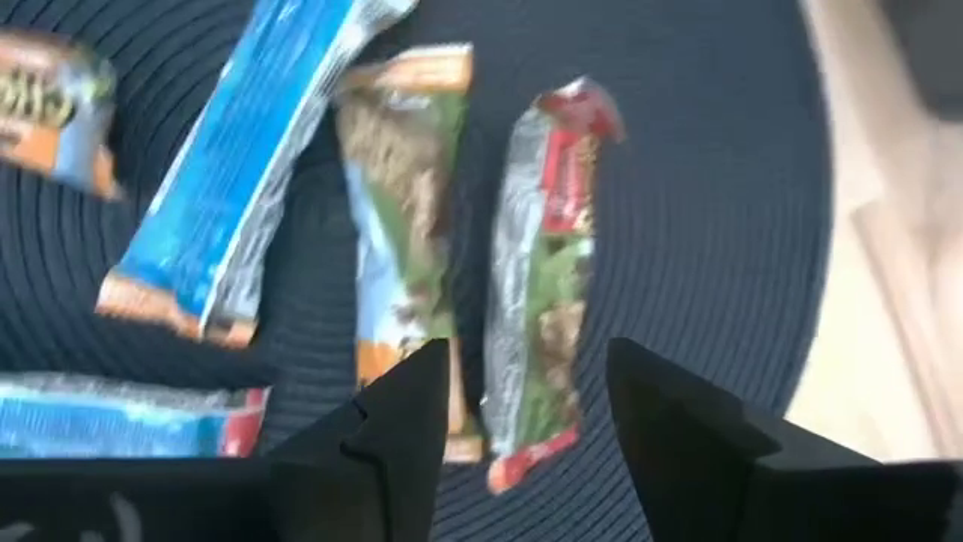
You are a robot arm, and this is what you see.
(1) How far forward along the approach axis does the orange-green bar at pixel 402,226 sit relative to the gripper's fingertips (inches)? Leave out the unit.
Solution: 1.7
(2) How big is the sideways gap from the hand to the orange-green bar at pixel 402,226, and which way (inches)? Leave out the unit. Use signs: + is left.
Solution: 1.3
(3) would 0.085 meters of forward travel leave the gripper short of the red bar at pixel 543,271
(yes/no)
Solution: no
